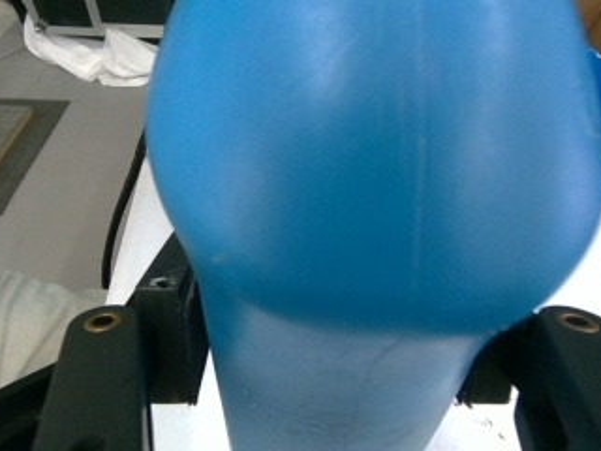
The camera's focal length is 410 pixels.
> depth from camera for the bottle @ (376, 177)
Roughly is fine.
44 millimetres
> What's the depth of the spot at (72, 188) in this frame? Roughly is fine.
1256 millimetres
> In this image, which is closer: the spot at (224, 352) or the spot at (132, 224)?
The spot at (224, 352)
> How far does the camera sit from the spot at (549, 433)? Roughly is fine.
66 millimetres
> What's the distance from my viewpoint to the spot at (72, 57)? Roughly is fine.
1676 millimetres
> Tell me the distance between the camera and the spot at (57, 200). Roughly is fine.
1220 millimetres
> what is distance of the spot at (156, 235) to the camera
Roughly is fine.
339 millimetres
